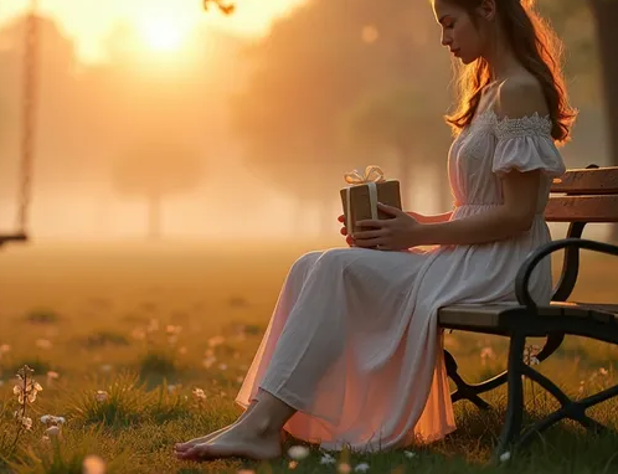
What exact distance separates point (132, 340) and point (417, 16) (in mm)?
35850

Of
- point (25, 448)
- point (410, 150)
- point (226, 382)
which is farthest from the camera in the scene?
point (410, 150)

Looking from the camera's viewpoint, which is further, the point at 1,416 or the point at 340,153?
the point at 340,153

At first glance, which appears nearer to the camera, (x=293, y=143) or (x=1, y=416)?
(x=1, y=416)

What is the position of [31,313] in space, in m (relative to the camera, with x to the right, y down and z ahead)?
(-3.32, 0.91, 13.20)

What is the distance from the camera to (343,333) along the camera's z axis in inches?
193

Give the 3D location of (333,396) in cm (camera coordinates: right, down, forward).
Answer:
(11, 70, 495)

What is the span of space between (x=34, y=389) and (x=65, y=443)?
819 millimetres

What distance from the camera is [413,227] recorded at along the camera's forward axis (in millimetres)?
4995

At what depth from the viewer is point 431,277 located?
4.99 meters

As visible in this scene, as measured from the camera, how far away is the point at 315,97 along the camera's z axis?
46.6 meters

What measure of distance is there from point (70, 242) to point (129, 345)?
149 feet

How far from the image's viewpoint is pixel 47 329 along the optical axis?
11.8m

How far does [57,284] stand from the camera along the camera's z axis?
21000mm

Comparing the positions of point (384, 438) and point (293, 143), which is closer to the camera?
point (384, 438)

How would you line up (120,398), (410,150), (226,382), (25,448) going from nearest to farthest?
(25,448), (120,398), (226,382), (410,150)

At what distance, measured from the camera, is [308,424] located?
5.15 m

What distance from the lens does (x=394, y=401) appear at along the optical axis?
496 centimetres

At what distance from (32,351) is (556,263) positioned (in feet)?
29.7

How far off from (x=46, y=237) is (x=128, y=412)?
64.2 meters

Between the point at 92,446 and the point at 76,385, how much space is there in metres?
2.77

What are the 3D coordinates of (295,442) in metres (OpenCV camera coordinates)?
(-0.06, 0.94, 5.14)

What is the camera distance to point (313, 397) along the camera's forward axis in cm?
484
